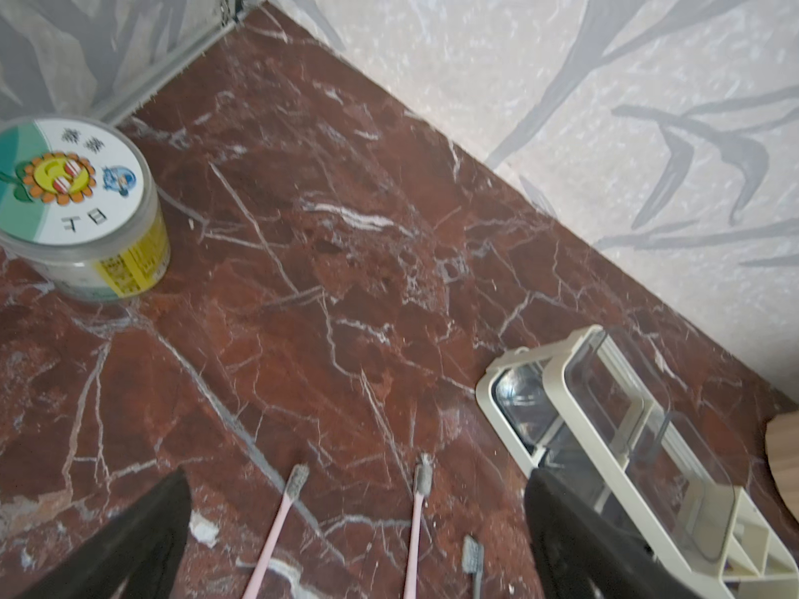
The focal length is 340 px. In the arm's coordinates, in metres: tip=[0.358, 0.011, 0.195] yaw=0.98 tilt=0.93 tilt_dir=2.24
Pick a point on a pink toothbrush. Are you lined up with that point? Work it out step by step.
Pink toothbrush: at (299, 472)
Spot straight below the gripper: (264, 464)
Gap right in the picture ≈ 0.026 m
Gap up in the picture ≈ -0.006 m
Picture right, in the arm's axes = (cos(yaw), sin(yaw)) = (cos(0.98), sin(0.98)) = (0.557, 0.830)
Picture up, in the arm's axes = (-sin(yaw), cos(yaw)) = (-0.830, 0.557)
Move = gap right * picture right + gap up * picture up = 0.026 * (0.557, 0.830) + (-0.006) * (-0.830, 0.557) = (0.019, 0.018) m
Goal = tip + move = (0.358, 0.011) + (0.019, 0.018) = (0.377, 0.029) m
Length of the move = sqrt(0.019^2 + 0.018^2) = 0.026 m
Lined up (within 0.02 m)? 0.026 >= 0.02, so no
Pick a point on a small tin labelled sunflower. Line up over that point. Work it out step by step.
Small tin labelled sunflower: at (60, 185)
Spot straight below the gripper: (264, 464)
Gap right in the picture ≈ -0.134 m
Gap up in the picture ≈ 0.133 m
Picture right, in the arm's axes = (cos(yaw), sin(yaw)) = (cos(0.98), sin(0.98)) = (0.557, 0.830)
Picture up, in the arm's axes = (-sin(yaw), cos(yaw)) = (-0.830, 0.557)
Move = gap right * picture right + gap up * picture up = -0.134 * (0.557, 0.830) + 0.133 * (-0.830, 0.557) = (-0.185, -0.037) m
Goal = tip + move = (0.358, 0.011) + (-0.185, -0.037) = (0.173, -0.026) m
Length of the move = sqrt((-0.185)^2 + (-0.037)^2) = 0.189 m
Lined up to begin with (within 0.02 m)? 0.189 >= 0.02, so no
